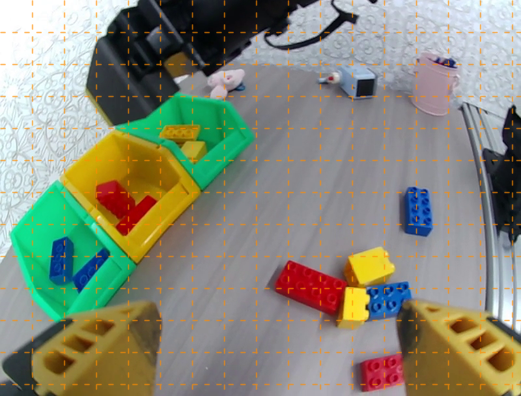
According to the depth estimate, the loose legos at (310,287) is 25 centimeters from the camera.
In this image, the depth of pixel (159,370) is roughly 20 centimeters.
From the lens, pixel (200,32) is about 14 centimeters away.
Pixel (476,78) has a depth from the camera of 48 centimeters.
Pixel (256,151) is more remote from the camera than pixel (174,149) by 11 centimeters.
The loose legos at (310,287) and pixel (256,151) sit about 24 centimeters from each other.
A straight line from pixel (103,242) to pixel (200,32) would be 22 centimeters long.
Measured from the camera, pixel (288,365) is 21 centimeters away.
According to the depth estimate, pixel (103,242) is 24 centimeters from the camera.
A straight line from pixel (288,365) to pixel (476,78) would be 72 centimeters long.
